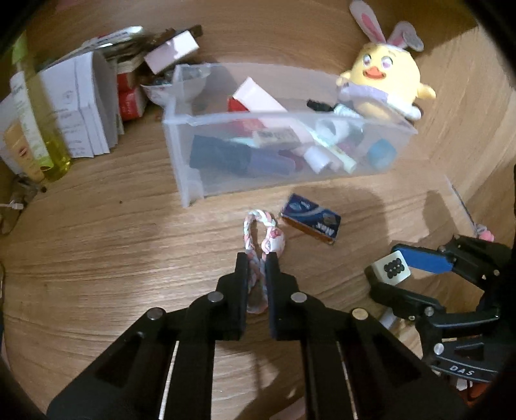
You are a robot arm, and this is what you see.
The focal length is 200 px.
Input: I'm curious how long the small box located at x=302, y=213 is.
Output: The real-world length of the small box located at x=302, y=213 comes to approximately 1.9 in.
